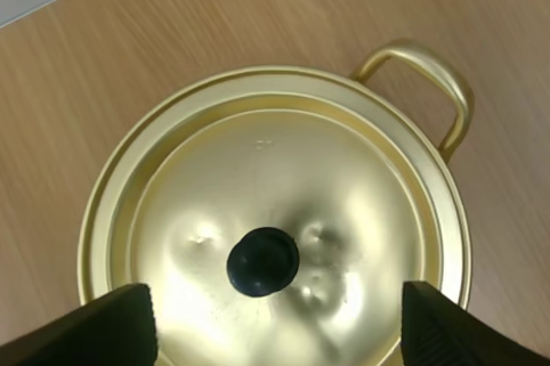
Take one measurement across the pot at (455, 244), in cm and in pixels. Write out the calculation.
True size ≈ 17.2 cm
Edges: (78, 252), (470, 252)
Size in pixels = 470 − 78 = 392 px
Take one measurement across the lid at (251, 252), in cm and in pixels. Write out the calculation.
True size ≈ 17.2 cm
Edges: (78, 252), (470, 252)
Size in pixels = 470 − 78 = 392 px
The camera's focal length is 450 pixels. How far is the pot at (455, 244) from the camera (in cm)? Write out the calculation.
Depth = focal length × true size ÷ size in pixels = 450 × 17.2 ÷ 392 = 19.7 cm
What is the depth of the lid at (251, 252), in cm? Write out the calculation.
Depth = focal length × true size ÷ size in pixels = 450 × 17.2 ÷ 392 = 19.7 cm
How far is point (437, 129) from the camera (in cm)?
26.3
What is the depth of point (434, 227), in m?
0.19
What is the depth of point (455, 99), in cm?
17.4
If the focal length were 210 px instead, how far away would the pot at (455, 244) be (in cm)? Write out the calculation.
Depth = focal length × true size ÷ size in pixels = 210 × 17.2 ÷ 392 = 9.2 cm
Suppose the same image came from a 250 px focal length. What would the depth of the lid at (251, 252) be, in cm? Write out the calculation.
Depth = focal length × true size ÷ size in pixels = 250 × 17.2 ÷ 392 = 11.0 cm
